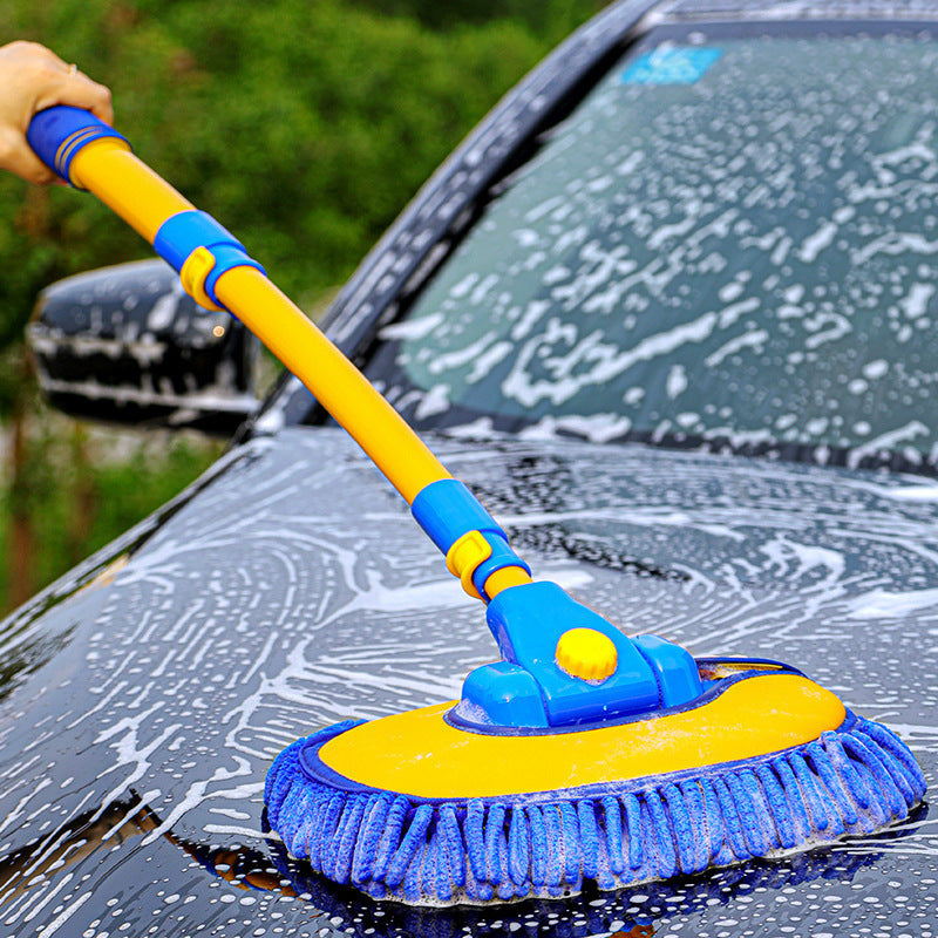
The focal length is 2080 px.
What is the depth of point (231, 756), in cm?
103.0
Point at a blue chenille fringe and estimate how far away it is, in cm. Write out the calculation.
Pixel: (592, 821)
Edge pixels: (287, 849), (920, 793)
Span in the image = √((920 − 287)² + (849 − 793)²) = 635 px
Physical span ≈ 28.1 cm
Distance = focal length × physical span / span in the image = 2080 × 28.1 / 635 = 92.0 cm
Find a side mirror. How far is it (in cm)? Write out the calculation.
Pixel: (142, 352)
Edge pixels: (34, 317), (255, 387)
Span in the image = √((255 − 34)² + (387 − 317)²) = 232 px
Physical span ≈ 18.6 cm
Distance = focal length × physical span / span in the image = 2080 × 18.6 / 232 = 166.8 cm
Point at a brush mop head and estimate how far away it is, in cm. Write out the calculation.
Pixel: (589, 786)
Edge pixels: (270, 818), (912, 758)
Span in the image = √((912 − 270)² + (818 − 758)²) = 645 px
Physical span ≈ 28.8 cm
Distance = focal length × physical span / span in the image = 2080 × 28.8 / 645 = 92.9 cm
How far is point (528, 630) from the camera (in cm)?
99.0
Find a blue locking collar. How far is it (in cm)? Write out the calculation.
Pixel: (460, 520)
Edge pixels: (422, 489), (529, 575)
Span in the image = √((529 − 422)² + (575 − 489)²) = 137 px
Physical span ≈ 7.1 cm
Distance = focal length × physical span / span in the image = 2080 × 7.1 / 137 = 107.8 cm
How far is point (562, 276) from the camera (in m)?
1.59
